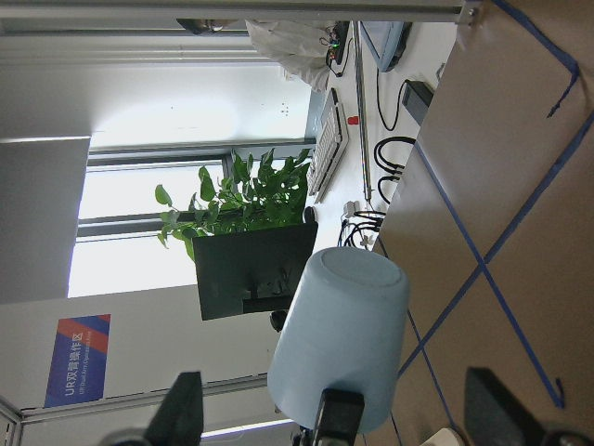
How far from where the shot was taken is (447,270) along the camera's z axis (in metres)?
0.631

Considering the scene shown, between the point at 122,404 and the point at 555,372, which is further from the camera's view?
the point at 122,404

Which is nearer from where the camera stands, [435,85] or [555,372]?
[555,372]

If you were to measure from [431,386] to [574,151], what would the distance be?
1.510 feet

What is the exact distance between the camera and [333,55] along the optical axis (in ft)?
4.080

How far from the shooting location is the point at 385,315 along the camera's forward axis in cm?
21.3

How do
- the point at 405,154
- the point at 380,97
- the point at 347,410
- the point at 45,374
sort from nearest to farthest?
the point at 347,410, the point at 405,154, the point at 380,97, the point at 45,374

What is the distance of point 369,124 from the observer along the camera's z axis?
1057mm

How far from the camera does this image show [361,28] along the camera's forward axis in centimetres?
99.3

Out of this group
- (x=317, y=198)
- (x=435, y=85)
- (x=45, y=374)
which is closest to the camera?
(x=435, y=85)

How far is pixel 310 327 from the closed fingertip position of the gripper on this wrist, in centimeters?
6.2

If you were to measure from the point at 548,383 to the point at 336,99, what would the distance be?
1007 millimetres

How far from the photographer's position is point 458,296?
61.0 cm

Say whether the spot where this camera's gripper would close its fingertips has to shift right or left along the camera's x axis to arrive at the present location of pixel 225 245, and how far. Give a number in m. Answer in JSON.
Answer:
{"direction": "left", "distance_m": 0.196}

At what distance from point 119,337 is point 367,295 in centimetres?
268.5

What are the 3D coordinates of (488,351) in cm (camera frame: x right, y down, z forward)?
(24.3, 16.5, 55.3)

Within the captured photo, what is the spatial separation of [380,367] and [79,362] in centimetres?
266.9

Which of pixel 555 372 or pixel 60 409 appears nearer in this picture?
pixel 555 372

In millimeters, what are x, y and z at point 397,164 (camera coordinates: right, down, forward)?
(192, -113, 838)

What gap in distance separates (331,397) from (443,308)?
0.483m

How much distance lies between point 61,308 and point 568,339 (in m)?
2.857

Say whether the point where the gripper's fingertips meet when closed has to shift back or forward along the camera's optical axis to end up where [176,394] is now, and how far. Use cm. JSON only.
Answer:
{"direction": "back", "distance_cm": 3.3}

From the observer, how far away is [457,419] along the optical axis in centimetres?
64.5

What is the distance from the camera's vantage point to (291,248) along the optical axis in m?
1.154

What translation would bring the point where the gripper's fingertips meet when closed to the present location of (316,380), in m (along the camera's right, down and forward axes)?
(-0.003, 0.024, 0.064)

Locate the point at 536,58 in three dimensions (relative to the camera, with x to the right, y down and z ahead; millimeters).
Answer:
(239, -165, 431)

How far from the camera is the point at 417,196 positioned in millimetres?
698
